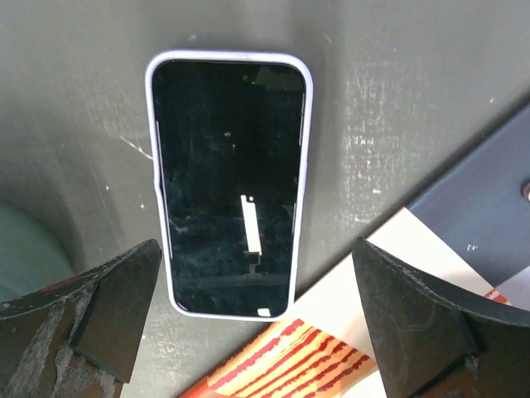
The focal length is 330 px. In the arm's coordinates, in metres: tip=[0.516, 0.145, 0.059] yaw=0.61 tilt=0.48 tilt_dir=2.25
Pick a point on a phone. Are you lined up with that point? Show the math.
Phone: pixel (228, 182)
Spot straight below the gripper: (259, 221)
Gap right in the picture ≈ -0.016 m
Gap up in the picture ≈ 0.022 m
Picture right, in the arm's axes = (cos(yaw), sin(yaw)) = (cos(0.61), sin(0.61)) = (0.820, 0.573)
Picture up, in the arm's axes = (-sin(yaw), cos(yaw)) = (-0.573, 0.820)
Move = gap right × picture right + gap up × picture up = -0.016 × (0.820, 0.573) + 0.022 × (-0.573, 0.820) = (-0.026, 0.009) m
New position = tip + move = (0.516, 0.145) + (-0.026, 0.009) = (0.490, 0.154) m
Distance to move = √((-0.026)² + 0.009²) = 0.028 m
Lined up (within 0.02 m)? 0.028 ≥ 0.02, so no
